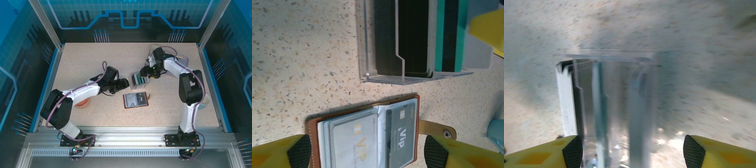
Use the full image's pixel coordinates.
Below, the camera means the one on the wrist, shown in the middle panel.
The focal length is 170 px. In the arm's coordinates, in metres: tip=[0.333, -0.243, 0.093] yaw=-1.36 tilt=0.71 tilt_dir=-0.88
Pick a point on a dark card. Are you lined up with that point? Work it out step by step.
Dark card: pixel (401, 135)
Going straight down, the gripper lands at: (315, 106)
Gap right in the picture ≈ 0.105 m
Gap up in the picture ≈ -0.055 m
Picture right, in the arm's axes = (cos(yaw), sin(yaw)) = (cos(-1.36), sin(-1.36)) = (0.209, -0.978)
Picture up, in the arm's axes = (-sin(yaw), cos(yaw)) = (0.978, 0.209)
Move = gap right × picture right + gap up × picture up = 0.105 × (0.209, -0.978) + (-0.055) × (0.978, 0.209) = (-0.032, -0.114) m
Target = tip + move = (0.333, -0.243) + (-0.032, -0.114) = (0.301, -0.357) m
Length of the move = √((-0.032)² + (-0.114)²) = 0.118 m
Lined up (within 0.02 m)? 0.118 ≥ 0.02, so no
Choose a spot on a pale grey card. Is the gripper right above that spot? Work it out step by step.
Pale grey card: pixel (354, 145)
Going straight down, the gripper lands at: (315, 106)
Gap right in the picture ≈ 0.034 m
Gap up in the picture ≈ -0.044 m
Picture right, in the arm's axes = (cos(yaw), sin(yaw)) = (cos(-1.36), sin(-1.36)) = (0.209, -0.978)
Picture up, in the arm's axes = (-sin(yaw), cos(yaw)) = (0.978, 0.209)
Move = gap right × picture right + gap up × picture up = 0.034 × (0.209, -0.978) + (-0.044) × (0.978, 0.209) = (-0.036, -0.042) m
Target = tip + move = (0.333, -0.243) + (-0.036, -0.042) = (0.297, -0.285) m
Length of the move = √((-0.036)² + (-0.042)²) = 0.055 m
Lined up (within 0.02 m)? 0.055 ≥ 0.02, so no
